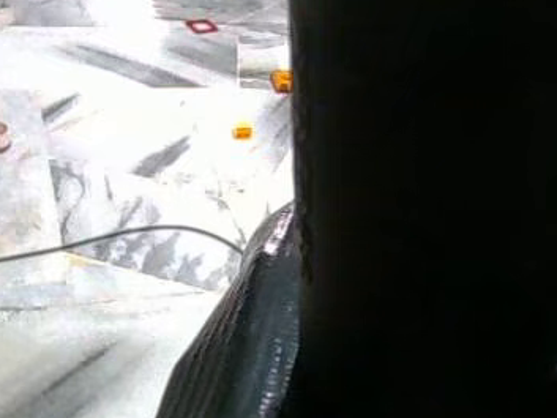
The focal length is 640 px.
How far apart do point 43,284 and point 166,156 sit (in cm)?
38.1

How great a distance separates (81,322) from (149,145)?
0.455m

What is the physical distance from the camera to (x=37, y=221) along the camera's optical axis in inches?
46.23

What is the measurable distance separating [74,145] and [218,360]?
1.347m

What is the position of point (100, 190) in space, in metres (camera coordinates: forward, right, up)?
(1.250, -0.331, 0.036)

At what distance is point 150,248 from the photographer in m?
1.155

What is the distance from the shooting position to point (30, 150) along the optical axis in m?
1.312

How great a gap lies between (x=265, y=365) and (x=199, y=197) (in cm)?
121.4

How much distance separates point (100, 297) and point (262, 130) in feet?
1.827

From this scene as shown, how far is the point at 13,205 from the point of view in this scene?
1.198 m

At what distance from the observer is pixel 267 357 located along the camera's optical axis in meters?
0.062

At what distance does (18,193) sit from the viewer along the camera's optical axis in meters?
1.219

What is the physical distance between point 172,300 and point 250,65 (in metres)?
0.786

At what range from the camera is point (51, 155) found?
1307mm

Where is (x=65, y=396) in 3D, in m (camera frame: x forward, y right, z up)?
(0.938, -0.291, -0.259)

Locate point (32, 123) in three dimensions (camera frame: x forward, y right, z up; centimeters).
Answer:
(137.7, -50.3, 17.7)

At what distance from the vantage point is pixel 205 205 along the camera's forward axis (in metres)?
1.248

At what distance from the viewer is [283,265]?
71mm
